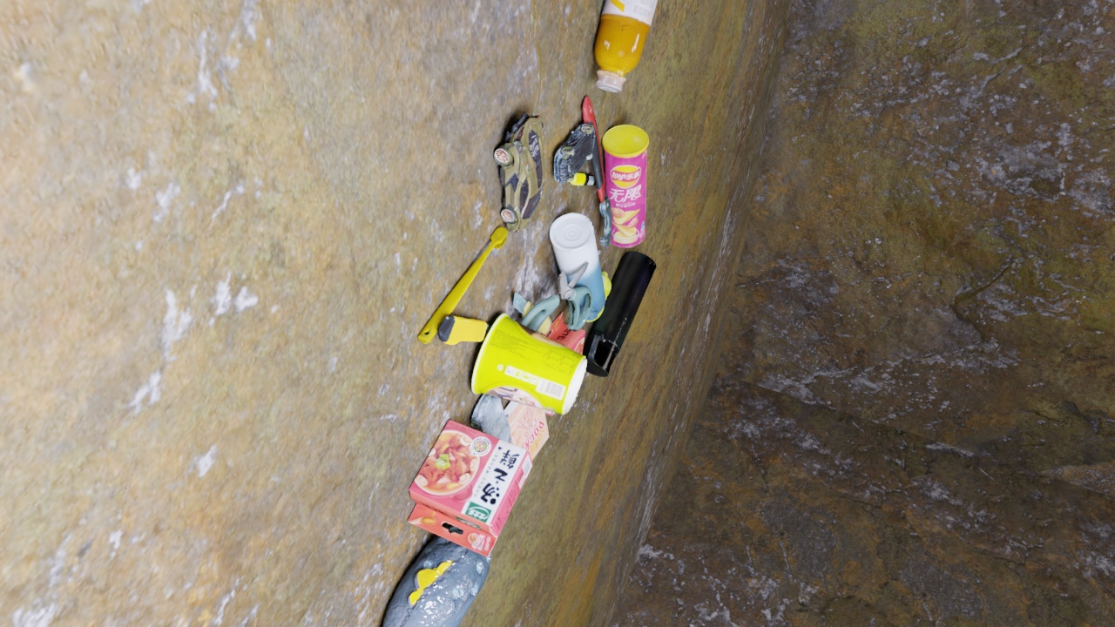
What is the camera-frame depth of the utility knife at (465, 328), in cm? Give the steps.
Edges: (438, 327), (485, 335)
Actual size across the line of sight: about 5.6 cm
Apparent size = sqrt((485 - 438)^2 + (335 - 327)^2) = 48 px
Focal length: about 800 px
Depth = focal length * actual size / apparent size = 800 * 5.6 / 48 = 93.3 cm
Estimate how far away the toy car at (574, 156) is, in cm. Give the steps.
Edges: (553, 171), (595, 132)
Actual size across the line of sight: about 7.7 cm
Apparent size = sqrt((595 - 553)^2 + (171 - 132)^2) = 57 px
Depth = focal length * actual size / apparent size = 800 * 7.7 / 57 = 108.1 cm
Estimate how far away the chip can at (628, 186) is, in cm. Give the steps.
Edges: (625, 124), (625, 248)
Actual size across the line of sight: about 20.3 cm
Apparent size = 248 - 124 = 124 px
Depth = focal length * actual size / apparent size = 800 * 20.3 / 124 = 131.0 cm
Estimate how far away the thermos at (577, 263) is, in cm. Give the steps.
Edges: (568, 213), (588, 321)
Actual size across the line of sight: about 16.8 cm
Apparent size = sqrt((588 - 568)^2 + (321 - 213)^2) = 110 px
Depth = focal length * actual size / apparent size = 800 * 16.8 / 110 = 122.2 cm
